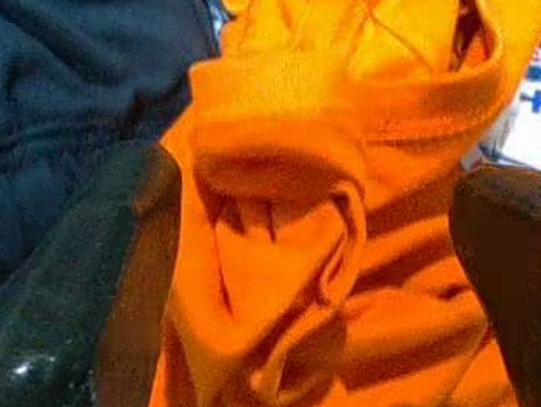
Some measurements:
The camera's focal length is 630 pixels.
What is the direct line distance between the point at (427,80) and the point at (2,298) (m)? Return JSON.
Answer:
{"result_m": 0.132}
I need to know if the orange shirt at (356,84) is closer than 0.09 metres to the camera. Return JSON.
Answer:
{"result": false}
